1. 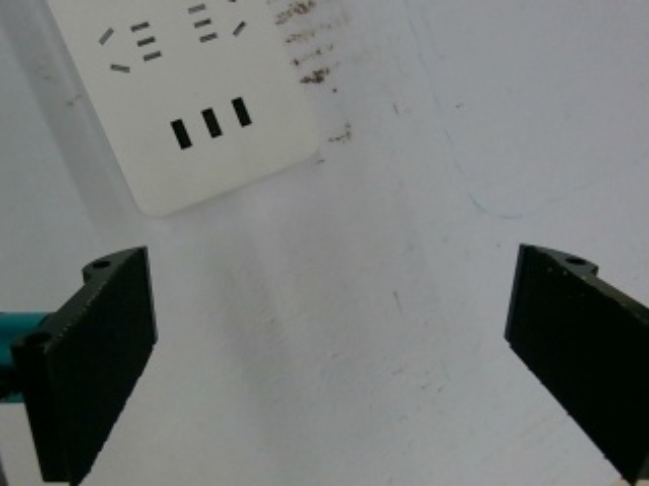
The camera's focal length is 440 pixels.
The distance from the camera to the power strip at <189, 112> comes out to 18.1 cm.
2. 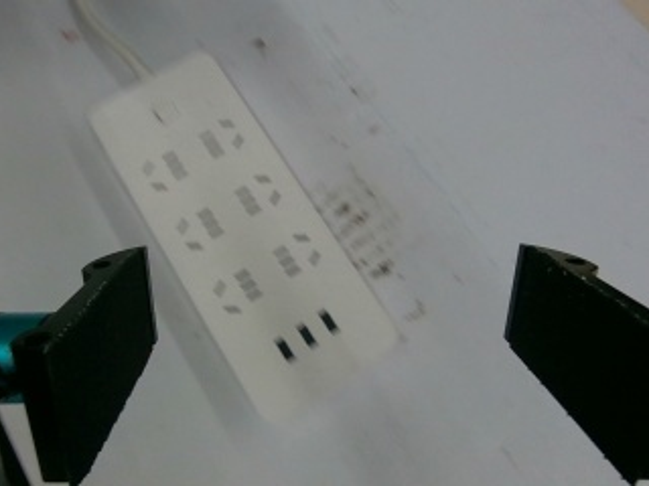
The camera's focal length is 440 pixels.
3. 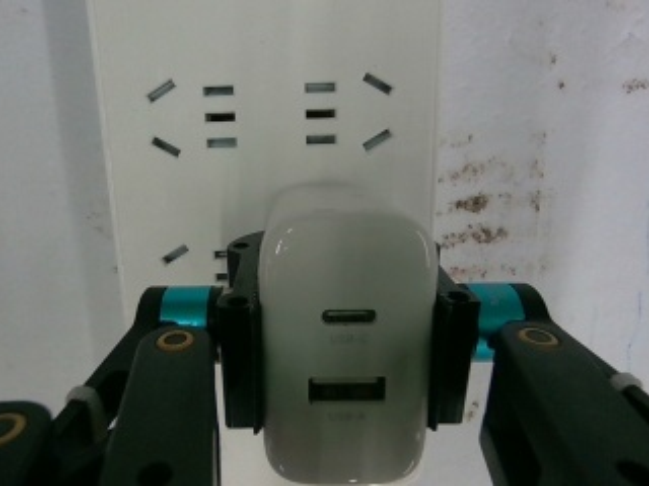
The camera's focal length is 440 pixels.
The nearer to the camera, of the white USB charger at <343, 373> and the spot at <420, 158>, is the white USB charger at <343, 373>.
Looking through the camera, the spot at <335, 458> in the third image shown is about 8.2 cm away.
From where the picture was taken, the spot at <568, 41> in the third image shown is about 14.0 cm away.
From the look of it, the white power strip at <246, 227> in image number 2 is 24.6 cm from the camera.
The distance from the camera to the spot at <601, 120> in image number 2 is 31.5 cm.
